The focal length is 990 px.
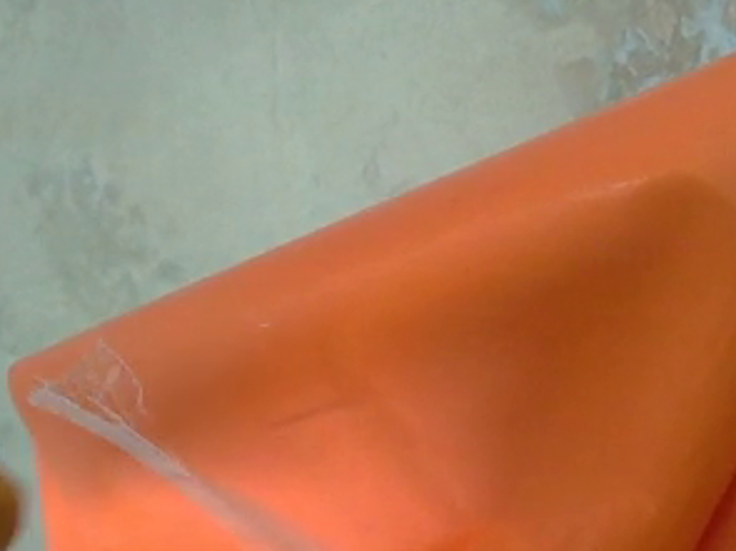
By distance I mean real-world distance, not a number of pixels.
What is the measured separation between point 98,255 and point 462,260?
408mm

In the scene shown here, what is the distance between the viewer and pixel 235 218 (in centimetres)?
37.9

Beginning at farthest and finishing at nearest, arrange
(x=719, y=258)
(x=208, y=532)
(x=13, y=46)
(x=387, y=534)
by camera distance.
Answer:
(x=13, y=46)
(x=208, y=532)
(x=387, y=534)
(x=719, y=258)

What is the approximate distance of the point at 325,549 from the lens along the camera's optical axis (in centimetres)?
9.7

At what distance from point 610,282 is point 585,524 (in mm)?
19

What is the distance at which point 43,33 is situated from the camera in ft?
1.574

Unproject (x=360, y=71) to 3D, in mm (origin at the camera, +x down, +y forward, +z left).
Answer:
(-64, 315, 2)

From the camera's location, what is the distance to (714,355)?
65 millimetres

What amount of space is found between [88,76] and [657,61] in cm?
29.2

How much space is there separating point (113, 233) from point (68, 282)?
2.34 inches

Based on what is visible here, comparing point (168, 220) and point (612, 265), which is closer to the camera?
point (612, 265)

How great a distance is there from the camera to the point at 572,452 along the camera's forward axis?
0.074 m

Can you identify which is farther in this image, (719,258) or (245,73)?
(245,73)

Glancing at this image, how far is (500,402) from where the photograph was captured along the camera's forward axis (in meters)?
0.079

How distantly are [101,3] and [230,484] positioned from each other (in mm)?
369

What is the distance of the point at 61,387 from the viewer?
0.132 metres

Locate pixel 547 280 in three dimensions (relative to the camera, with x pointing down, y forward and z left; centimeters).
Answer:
(0.0, 7.5, -1.4)

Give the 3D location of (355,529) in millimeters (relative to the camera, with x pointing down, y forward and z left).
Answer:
(24, 93, 1)

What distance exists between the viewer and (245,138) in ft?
1.201

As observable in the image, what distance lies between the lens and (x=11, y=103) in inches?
20.41

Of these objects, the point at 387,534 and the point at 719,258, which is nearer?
the point at 719,258

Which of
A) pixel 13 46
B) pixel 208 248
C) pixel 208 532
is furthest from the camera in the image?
pixel 13 46
